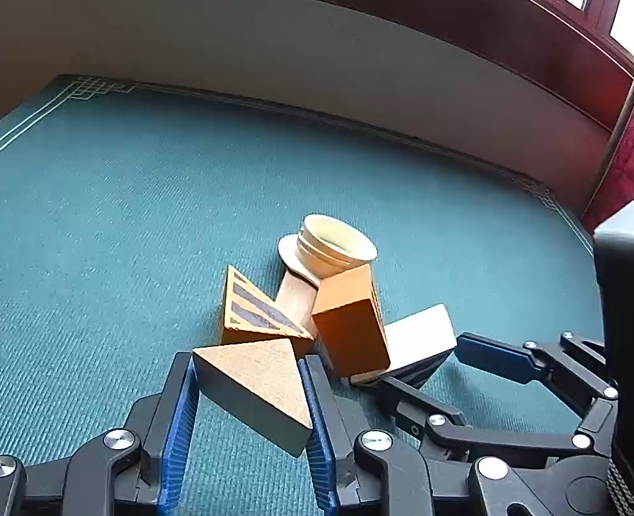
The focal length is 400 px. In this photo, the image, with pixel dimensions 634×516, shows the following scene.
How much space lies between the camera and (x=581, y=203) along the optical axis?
20.49 inches

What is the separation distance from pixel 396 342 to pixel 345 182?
20.1cm

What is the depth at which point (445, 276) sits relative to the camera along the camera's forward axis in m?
0.299

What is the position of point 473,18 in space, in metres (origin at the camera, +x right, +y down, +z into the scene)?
(0.219, -0.306, 0.418)

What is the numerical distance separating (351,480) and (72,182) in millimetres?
290

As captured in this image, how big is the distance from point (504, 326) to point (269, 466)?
20.6cm

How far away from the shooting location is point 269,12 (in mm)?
413

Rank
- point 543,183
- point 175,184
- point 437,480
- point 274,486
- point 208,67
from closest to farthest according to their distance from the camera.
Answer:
1. point 437,480
2. point 274,486
3. point 175,184
4. point 208,67
5. point 543,183

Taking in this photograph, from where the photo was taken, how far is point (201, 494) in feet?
0.441

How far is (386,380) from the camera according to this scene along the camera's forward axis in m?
0.186

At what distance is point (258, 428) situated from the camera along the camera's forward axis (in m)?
0.102

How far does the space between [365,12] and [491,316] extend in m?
0.375

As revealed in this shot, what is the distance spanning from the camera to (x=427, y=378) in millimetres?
200

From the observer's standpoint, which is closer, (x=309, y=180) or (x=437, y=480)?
(x=437, y=480)

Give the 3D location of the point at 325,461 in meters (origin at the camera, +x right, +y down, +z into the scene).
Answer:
(0.003, 0.042, 0.075)

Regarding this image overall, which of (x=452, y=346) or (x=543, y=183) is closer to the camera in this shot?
(x=452, y=346)

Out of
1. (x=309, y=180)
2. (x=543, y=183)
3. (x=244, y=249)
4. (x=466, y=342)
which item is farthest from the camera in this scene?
(x=543, y=183)

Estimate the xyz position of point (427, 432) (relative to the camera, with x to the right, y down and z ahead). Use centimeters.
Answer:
(4.7, 7.0, 14.6)

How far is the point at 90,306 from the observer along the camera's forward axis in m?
0.184

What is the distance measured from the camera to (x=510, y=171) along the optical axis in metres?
0.566

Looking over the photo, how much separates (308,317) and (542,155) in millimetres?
555

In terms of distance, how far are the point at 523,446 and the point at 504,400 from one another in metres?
0.108

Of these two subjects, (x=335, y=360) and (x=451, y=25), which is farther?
(x=451, y=25)
